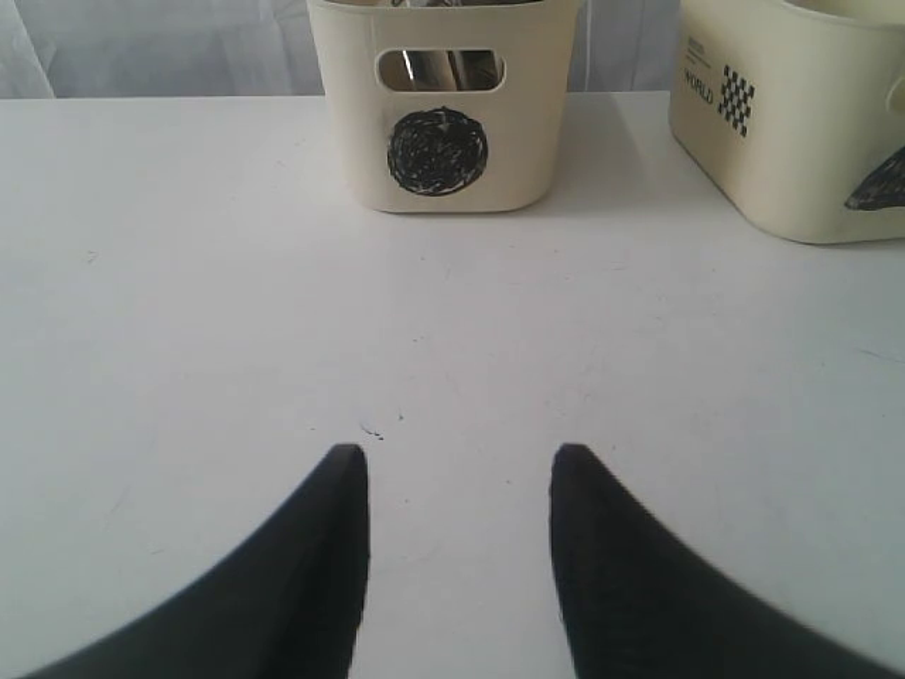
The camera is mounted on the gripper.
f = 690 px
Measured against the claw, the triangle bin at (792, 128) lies right.
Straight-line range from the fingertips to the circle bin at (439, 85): 36.7 centimeters.
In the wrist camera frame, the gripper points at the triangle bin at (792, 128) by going up.
